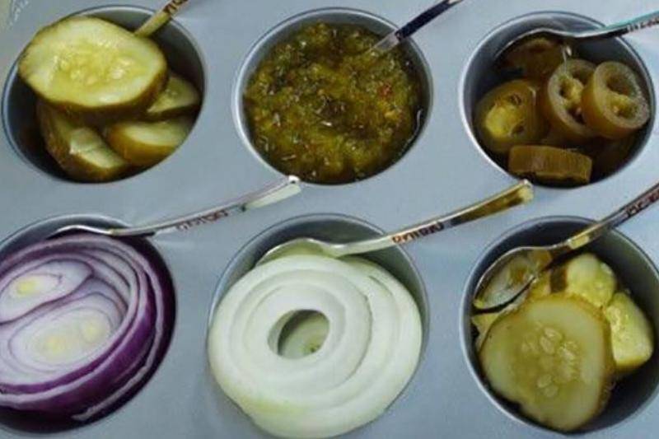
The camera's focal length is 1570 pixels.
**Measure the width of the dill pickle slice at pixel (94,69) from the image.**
roughly 3.6 cm

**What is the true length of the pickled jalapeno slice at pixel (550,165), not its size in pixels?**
roughly 2.9 cm

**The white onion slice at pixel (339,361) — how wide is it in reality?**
roughly 6.9 cm

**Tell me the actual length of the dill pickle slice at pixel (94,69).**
roughly 5.2 cm

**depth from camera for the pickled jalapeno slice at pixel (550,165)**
roughly 53.6 cm

